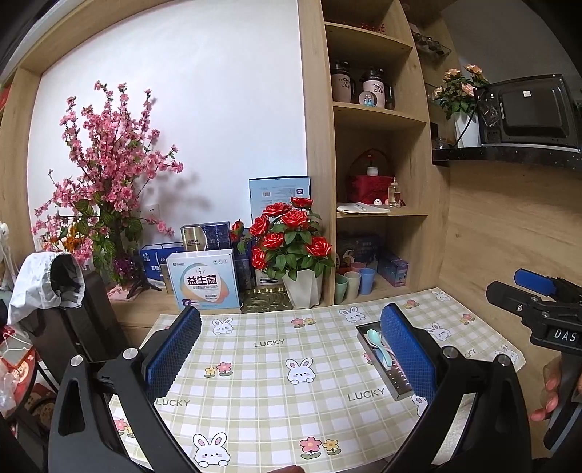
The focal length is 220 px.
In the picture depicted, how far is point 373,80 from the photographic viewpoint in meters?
0.772

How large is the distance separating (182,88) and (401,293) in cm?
146.6

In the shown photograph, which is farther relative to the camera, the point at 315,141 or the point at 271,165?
the point at 271,165

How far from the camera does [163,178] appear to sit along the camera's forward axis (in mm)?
975

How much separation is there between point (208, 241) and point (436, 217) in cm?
96.8

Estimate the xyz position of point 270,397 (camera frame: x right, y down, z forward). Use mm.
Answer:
(-46, 366, 435)

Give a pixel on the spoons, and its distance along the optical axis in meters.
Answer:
[377, 340], 0.570 meters

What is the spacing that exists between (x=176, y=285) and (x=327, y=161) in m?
0.748

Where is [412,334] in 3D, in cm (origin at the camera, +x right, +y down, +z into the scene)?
(5.3, 4.0, 8.0)

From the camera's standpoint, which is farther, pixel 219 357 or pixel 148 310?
pixel 148 310

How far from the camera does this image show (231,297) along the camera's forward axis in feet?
2.843

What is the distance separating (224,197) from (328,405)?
952 millimetres

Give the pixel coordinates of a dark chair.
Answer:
(69, 313)

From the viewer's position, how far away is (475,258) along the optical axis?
64.4 centimetres

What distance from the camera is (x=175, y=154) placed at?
37.43 inches

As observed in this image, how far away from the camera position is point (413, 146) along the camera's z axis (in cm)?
80.0

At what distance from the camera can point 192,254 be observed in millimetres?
831

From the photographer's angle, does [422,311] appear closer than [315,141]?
Yes

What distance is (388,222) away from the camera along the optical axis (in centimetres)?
110.4
